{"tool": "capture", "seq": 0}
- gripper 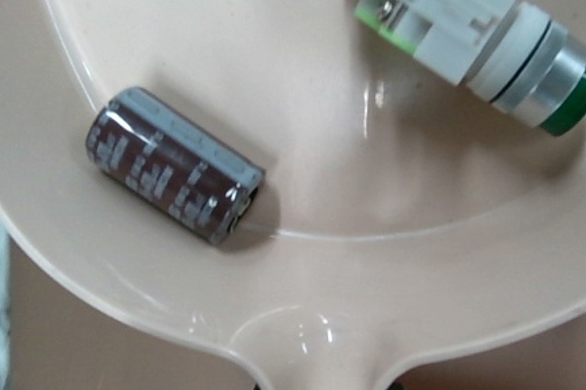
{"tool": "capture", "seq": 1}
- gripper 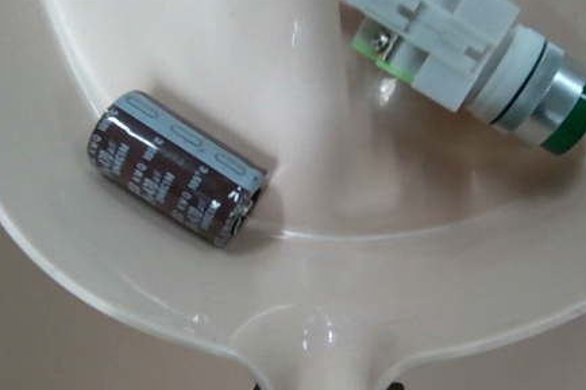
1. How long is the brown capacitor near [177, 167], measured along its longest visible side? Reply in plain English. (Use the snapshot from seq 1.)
It measures roughly 62 mm.
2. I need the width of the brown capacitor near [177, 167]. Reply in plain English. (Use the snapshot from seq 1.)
Approximately 34 mm.
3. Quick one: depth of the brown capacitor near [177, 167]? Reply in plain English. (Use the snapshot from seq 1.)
Somewhere near 189 mm.
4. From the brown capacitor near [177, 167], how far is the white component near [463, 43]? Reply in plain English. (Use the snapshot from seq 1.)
About 110 mm, straight-line.
